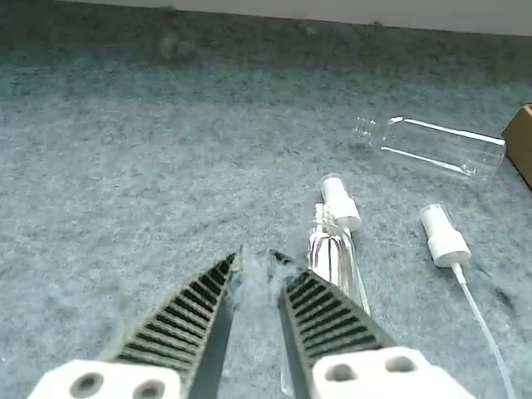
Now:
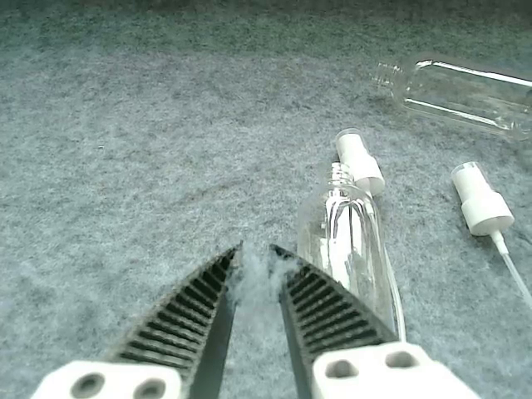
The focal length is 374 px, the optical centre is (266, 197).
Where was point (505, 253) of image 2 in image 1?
[463, 283]
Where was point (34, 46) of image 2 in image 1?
[60, 95]
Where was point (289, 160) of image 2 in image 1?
[280, 198]
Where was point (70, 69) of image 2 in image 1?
[91, 116]
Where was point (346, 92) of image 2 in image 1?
[330, 140]
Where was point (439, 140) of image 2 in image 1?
[410, 183]
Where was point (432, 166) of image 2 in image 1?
[404, 206]
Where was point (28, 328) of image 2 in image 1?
[54, 340]
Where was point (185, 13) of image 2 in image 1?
[192, 68]
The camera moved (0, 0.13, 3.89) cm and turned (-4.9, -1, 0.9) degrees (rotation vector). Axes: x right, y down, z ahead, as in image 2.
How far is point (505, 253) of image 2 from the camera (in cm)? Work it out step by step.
Same point in image 1: (463, 283)
Lens distortion: small
Without the rotation = (463, 283) rotated by (4.9, 1, -0.9) degrees = (469, 247)
Shift in x = 469 - 505 = -36 px
Pixels from centre = 469 - 266 = 203 px
Depth = (focal length * move right - pixels from centre * move ahead) / shift = (374 * 0 - 203 * 3.89) / (-36) = (0 - 789.67) / (-36) = -789.67 / (-36) = 21.9 cm
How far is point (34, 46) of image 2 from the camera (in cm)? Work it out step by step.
Same point in image 1: (60, 95)
Lens distortion: small
Without the rotation = (60, 95) rotated by (4.9, 1, -0.9) degrees = (61, 64)
Shift in x = 61 - 34 = 27 px
Pixels from centre = 61 - 266 = -205 px
Depth = (focal length * move right - pixels from centre * move ahead) / shift = (374 * 0 - (-205) * 3.89) / 27 = (0 - (-797.45)) / 27 = 797.45 / 27 = 29.5 cm
